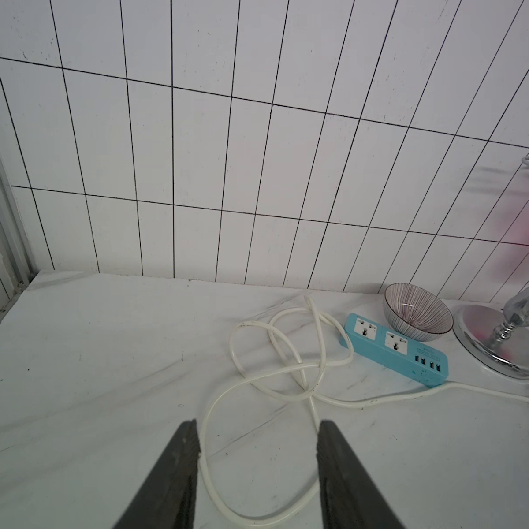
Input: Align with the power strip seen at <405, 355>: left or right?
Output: Right.
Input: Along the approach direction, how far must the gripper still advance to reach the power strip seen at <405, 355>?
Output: 0.279 m.
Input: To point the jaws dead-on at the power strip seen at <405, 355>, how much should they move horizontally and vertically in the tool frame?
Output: 0.231 m right, 0.226 m down.
